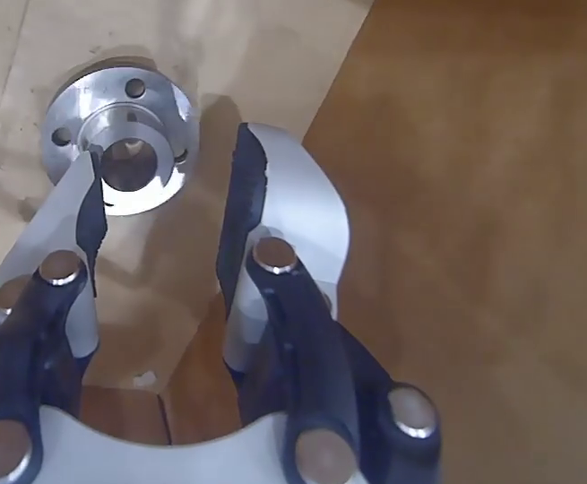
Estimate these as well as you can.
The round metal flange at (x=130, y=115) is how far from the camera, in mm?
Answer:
Its depth is about 131 millimetres.
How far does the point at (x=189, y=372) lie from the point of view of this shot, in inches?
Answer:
I'd say 8.6 inches.
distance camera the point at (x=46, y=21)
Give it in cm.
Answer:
Its depth is about 11.0 centimetres.
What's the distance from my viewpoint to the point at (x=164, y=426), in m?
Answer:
It's about 0.224 metres away.
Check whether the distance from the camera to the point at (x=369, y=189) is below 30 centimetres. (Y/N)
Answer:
Y
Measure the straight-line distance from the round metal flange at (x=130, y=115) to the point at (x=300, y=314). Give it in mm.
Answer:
~90 millimetres
